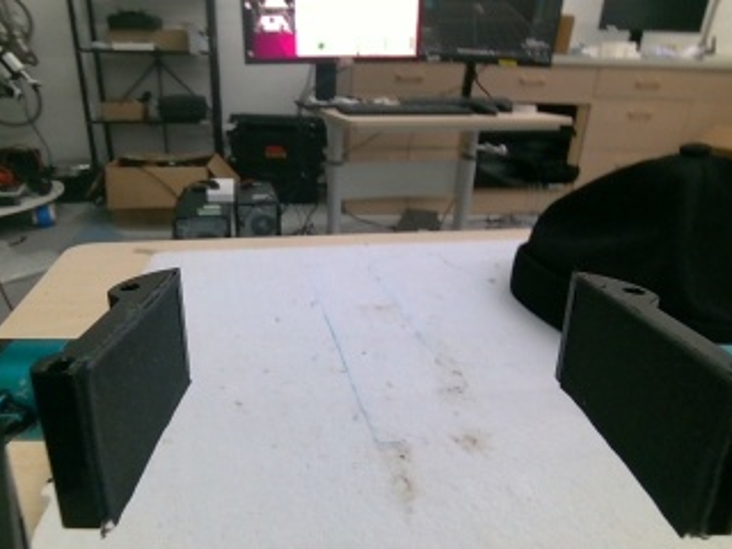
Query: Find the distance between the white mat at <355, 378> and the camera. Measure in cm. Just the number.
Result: 27.5
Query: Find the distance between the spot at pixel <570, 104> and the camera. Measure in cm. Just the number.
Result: 279.7
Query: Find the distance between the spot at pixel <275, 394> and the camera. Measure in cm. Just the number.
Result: 25.7
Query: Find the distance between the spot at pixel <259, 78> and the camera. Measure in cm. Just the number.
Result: 300.1
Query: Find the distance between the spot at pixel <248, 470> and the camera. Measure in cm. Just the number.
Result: 20.9
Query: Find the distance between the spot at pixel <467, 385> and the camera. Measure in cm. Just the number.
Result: 27.6
